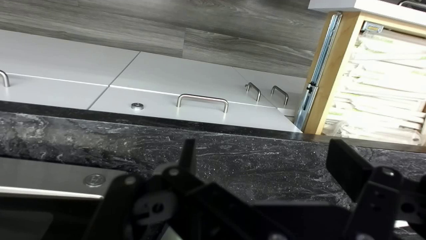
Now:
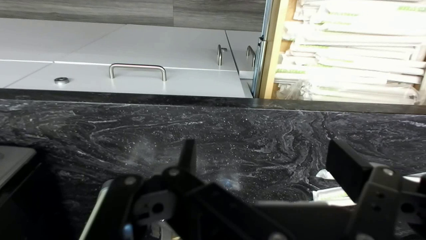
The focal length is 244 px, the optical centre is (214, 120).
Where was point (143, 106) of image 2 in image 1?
[233, 136]
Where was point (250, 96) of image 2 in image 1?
[301, 131]
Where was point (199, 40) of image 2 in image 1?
[220, 75]
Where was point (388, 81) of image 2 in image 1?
[400, 126]
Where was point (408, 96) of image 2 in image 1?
[413, 139]
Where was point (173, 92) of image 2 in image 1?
[241, 124]
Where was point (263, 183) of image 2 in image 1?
hidden
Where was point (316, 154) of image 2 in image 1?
hidden
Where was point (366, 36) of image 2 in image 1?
[388, 90]
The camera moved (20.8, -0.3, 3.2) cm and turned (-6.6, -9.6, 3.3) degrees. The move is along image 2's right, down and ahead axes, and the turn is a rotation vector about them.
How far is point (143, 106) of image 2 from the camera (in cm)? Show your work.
Match in image 1: (233, 136)
Lens distortion: small
With the camera's turn undone = (233, 136) rotated by (6.6, 9.6, -3.3) degrees = (275, 106)
Parallax in x = 275 - 143 = 132 px
Pixels from centre = 275 - 214 = 61 px
Depth = (focal length × move right - pixels from centre × move ahead) / parallax = (244 × 20.8 - 61 × 3.2) / 132 = (5075.2 - 195.2) / 132 = 4880 / 132 = 37.0 cm
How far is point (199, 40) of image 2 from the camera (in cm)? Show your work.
Match in image 1: (220, 75)
Lens distortion: small
With the camera's turn undone = (220, 75) rotated by (6.6, 9.6, -3.3) degrees = (259, 43)
Parallax in x = 259 - 199 = 60 px
Pixels from centre = 259 - 214 = 45 px
Depth = (focal length × move right - pixels from centre × move ahead) / parallax = (244 × 20.8 - 45 × 3.2) / 60 = (5075.2 - 144) / 60 = 4931.2 / 60 = 82.2 cm
